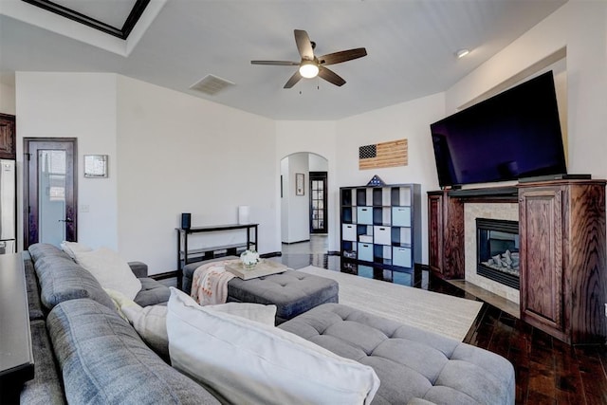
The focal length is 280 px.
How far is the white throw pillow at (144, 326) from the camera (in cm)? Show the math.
Edge pixels: (163, 304), (163, 354)
Physical span ≈ 17.8 cm
Span in pixels = 354 - 304 = 50 px
Depth = focal length · physical span / span in pixels = 280 · 17.8 / 50 = 99.7 cm
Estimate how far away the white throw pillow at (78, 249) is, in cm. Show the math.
Edge pixels: (59, 244), (92, 249)
Physical span ≈ 24.8 cm
Span in pixels = √((92 - 59)² + (249 - 244)²) = 33 px
Depth = focal length · physical span / span in pixels = 280 · 24.8 / 33 = 210.4 cm
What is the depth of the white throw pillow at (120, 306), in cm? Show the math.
Edge pixels: (104, 288), (132, 311)
Physical span ≈ 17.4 cm
Span in pixels = √((132 - 104)² + (311 - 288)²) = 36 px
Depth = focal length · physical span / span in pixels = 280 · 17.4 / 36 = 135.3 cm
